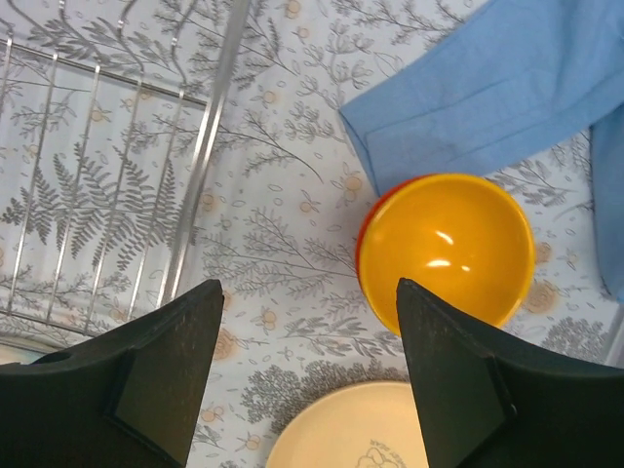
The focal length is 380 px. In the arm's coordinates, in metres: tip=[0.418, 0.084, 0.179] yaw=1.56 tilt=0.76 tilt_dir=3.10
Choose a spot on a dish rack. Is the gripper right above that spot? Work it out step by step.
Dish rack: at (107, 148)
Spot straight below the gripper: (305, 238)
Error right in the image ≈ -0.155 m
Error up in the image ≈ 0.070 m
Image right, in the arm's axes = (cos(yaw), sin(yaw)) = (cos(1.56), sin(1.56)) = (0.011, 1.000)
Image up, in the arm's axes = (-sin(yaw), cos(yaw)) = (-1.000, 0.011)
Move = error right × image right + error up × image up = -0.155 × (0.011, 1.000) + 0.070 × (-1.000, 0.011) = (-0.072, -0.154) m
Goal = tip + move = (0.418, 0.084) + (-0.072, -0.154) = (0.346, -0.070) m
Length of the move = √((-0.072)² + (-0.154)²) = 0.170 m
Lined up (within 0.02 m)? 0.170 ≥ 0.02, so no
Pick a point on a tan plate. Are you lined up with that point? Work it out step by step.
Tan plate: at (363, 426)
Spot straight below the gripper: (305, 238)
Error right in the image ≈ 0.051 m
Error up in the image ≈ -0.167 m
Image right, in the arm's axes = (cos(yaw), sin(yaw)) = (cos(1.56), sin(1.56)) = (0.011, 1.000)
Image up, in the arm's axes = (-sin(yaw), cos(yaw)) = (-1.000, 0.011)
Move = error right × image right + error up × image up = 0.051 × (0.011, 1.000) + (-0.167) × (-1.000, 0.011) = (0.168, 0.049) m
Goal = tip + move = (0.418, 0.084) + (0.168, 0.049) = (0.586, 0.133) m
Length of the move = √(0.168² + 0.049²) = 0.175 m
Lined up (within 0.02 m)? 0.175 ≥ 0.02, so no
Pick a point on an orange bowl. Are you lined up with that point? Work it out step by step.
Orange bowl: at (451, 233)
Spot straight below the gripper: (305, 238)
Error right in the image ≈ 0.107 m
Error up in the image ≈ 0.007 m
Image right, in the arm's axes = (cos(yaw), sin(yaw)) = (cos(1.56), sin(1.56)) = (0.011, 1.000)
Image up, in the arm's axes = (-sin(yaw), cos(yaw)) = (-1.000, 0.011)
Move = error right × image right + error up × image up = 0.107 × (0.011, 1.000) + 0.007 × (-1.000, 0.011) = (-0.006, 0.107) m
Goal = tip + move = (0.418, 0.084) + (-0.006, 0.107) = (0.412, 0.191) m
Length of the move = √((-0.006)² + 0.107²) = 0.107 m
Lined up (within 0.02 m)? 0.107 ≥ 0.02, so no
